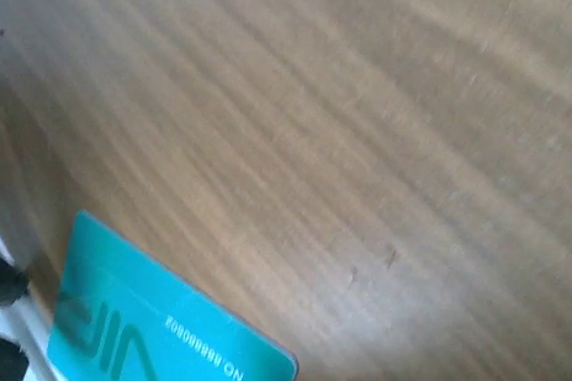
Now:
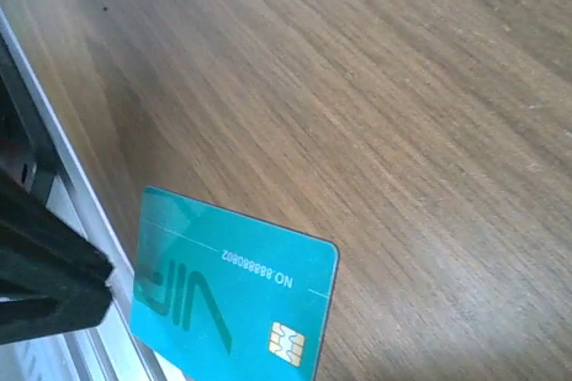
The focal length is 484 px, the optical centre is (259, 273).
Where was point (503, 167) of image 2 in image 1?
[429, 249]
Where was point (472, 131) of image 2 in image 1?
[399, 211]
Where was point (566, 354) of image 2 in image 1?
out of view
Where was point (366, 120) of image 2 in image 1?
[294, 188]
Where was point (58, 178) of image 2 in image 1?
out of view
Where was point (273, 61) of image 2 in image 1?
[194, 115]
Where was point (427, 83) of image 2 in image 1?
[354, 159]
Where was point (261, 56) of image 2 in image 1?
[182, 108]
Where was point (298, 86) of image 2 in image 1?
[223, 146]
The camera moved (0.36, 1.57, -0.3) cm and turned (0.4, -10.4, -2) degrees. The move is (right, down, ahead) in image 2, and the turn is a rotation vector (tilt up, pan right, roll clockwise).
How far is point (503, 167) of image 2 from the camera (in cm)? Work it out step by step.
In image 1: (429, 249)
Lens distortion: small
With the camera's turn undone = (429, 249) rotated by (-0.4, 10.4, 2) degrees = (536, 259)
Disparity in y = 259 − 167 = 92 px
Pixels from centre = 259 − 273 = -14 px
Depth = (focal length × move down − pixels from centre × move ahead) ÷ disparity = (484 × 1.57 − (-14) × (-0.3)) ÷ 92 = (759.88 − 4.2) ÷ 92 = 755.68 ÷ 92 = 8.2 cm
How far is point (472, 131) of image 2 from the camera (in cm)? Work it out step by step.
In image 1: (399, 211)
Lens distortion: small
With the camera's turn undone = (399, 211) rotated by (-0.4, 10.4, 2) degrees = (503, 217)
Disparity in y = 217 − 131 = 86 px
Pixels from centre = 217 − 273 = -56 px
Depth = (focal length × move down − pixels from centre × move ahead) ÷ disparity = (484 × 1.57 − (-56) × (-0.3)) ÷ 86 = (759.88 − 16.8) ÷ 86 = 743.08 ÷ 86 = 8.6 cm
